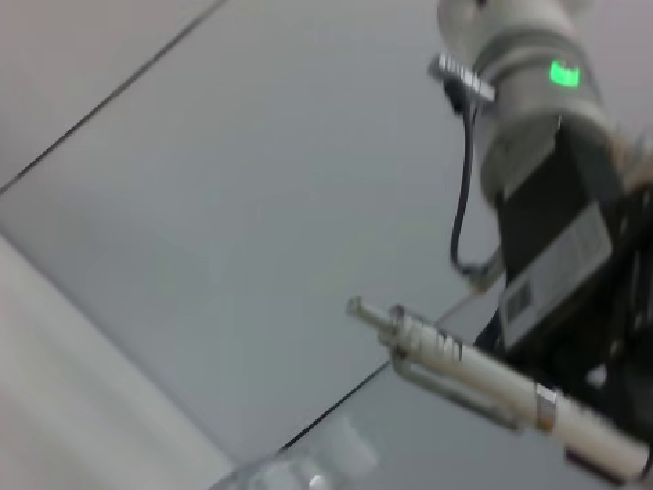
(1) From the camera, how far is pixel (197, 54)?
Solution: 30.7 in
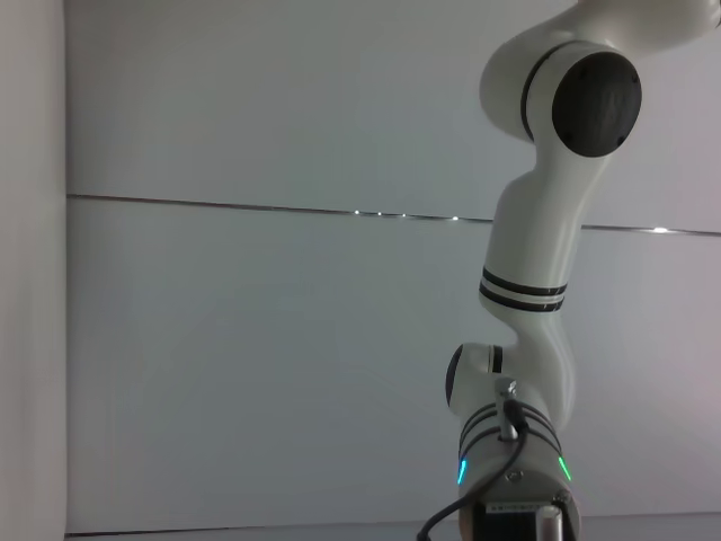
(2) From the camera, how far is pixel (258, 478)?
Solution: 33.4 in
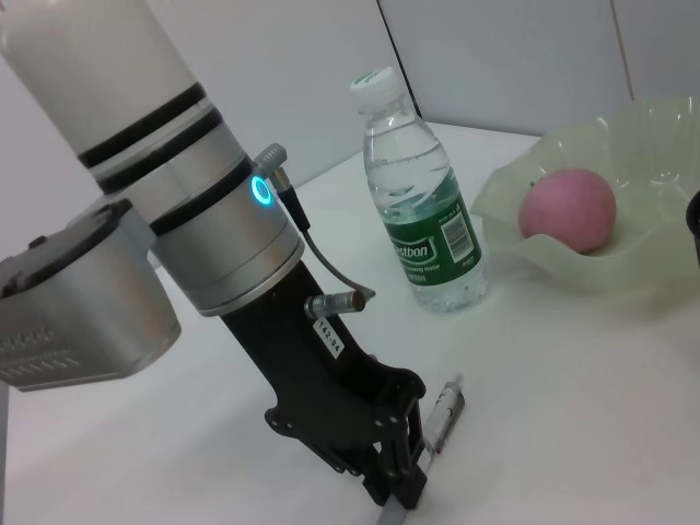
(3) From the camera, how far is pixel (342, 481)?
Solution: 15.3 in
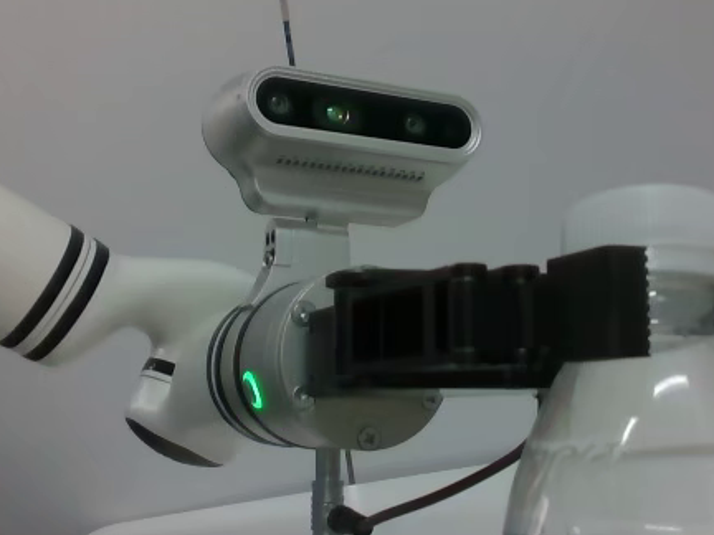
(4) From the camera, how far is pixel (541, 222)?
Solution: 29.3 in
